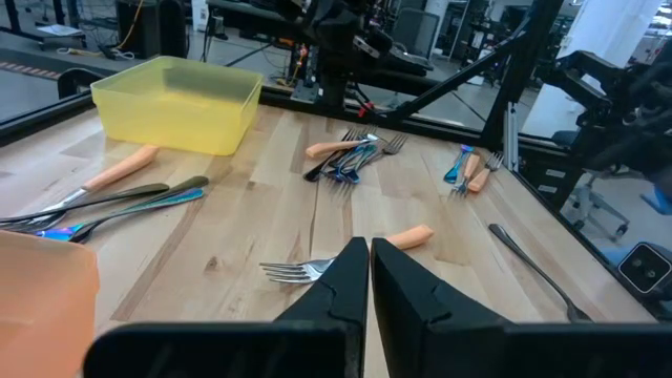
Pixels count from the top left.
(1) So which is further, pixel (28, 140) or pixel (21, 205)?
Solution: Pixel (28, 140)
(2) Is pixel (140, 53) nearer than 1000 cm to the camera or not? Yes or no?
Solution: Yes
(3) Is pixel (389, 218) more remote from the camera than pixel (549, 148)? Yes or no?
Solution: No
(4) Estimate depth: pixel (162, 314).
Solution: 24.6 cm
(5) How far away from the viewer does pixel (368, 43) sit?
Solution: 50.8 cm
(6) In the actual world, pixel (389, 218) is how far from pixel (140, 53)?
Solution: 443.1 cm
